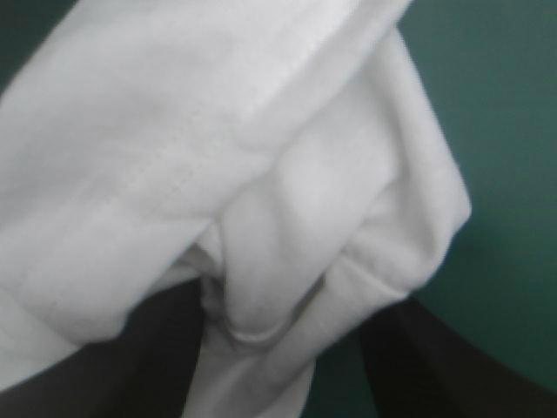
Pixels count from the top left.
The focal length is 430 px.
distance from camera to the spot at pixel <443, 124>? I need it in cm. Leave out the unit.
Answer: 10.5
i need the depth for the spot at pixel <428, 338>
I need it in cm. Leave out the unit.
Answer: 8.5
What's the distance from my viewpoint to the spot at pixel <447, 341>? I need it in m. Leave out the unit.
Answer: 0.084
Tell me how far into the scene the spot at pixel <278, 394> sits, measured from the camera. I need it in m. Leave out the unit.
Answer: 0.118
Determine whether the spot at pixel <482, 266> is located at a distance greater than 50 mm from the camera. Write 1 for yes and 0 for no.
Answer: 1
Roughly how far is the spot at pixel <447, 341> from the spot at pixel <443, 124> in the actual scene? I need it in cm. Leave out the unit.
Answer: 5.0
